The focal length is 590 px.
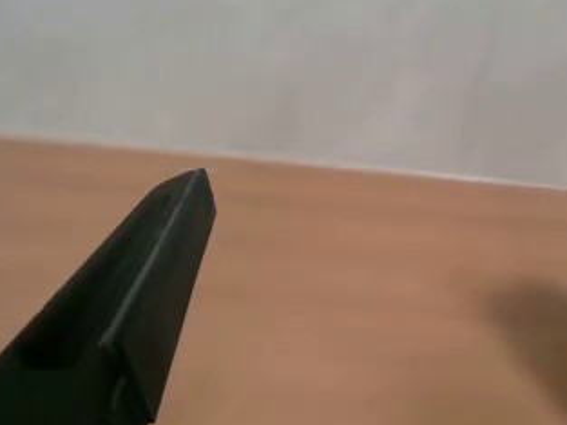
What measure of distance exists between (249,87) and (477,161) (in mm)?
404

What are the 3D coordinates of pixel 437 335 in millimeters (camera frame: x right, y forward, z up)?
(175, 646, -141)

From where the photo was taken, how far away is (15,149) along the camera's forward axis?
0.931 m

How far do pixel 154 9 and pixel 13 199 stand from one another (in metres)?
0.330

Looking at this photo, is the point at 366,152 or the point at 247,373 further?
the point at 366,152

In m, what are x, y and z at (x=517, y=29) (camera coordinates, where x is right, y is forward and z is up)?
(0.353, 0.840, 0.279)

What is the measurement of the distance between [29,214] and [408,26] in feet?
1.894

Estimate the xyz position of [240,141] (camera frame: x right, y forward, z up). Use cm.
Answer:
(-6.8, 100.5, 11.8)

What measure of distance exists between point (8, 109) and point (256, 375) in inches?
26.47

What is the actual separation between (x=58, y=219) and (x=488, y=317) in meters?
0.549

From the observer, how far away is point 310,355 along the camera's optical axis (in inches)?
24.29

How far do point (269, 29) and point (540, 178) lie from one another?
53.0cm

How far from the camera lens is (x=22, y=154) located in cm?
92.3

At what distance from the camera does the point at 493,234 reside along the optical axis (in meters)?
0.824

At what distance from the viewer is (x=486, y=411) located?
0.560 m

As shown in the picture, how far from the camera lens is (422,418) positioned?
21.73 inches

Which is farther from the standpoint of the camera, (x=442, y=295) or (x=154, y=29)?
(x=154, y=29)

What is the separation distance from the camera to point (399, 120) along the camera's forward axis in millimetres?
950

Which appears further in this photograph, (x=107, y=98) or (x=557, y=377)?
(x=107, y=98)

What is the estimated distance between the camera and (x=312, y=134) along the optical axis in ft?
3.225

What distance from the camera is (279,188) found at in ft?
2.918

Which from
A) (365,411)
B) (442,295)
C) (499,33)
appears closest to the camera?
(365,411)

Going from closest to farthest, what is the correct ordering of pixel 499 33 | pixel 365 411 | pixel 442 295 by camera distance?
pixel 365 411
pixel 442 295
pixel 499 33
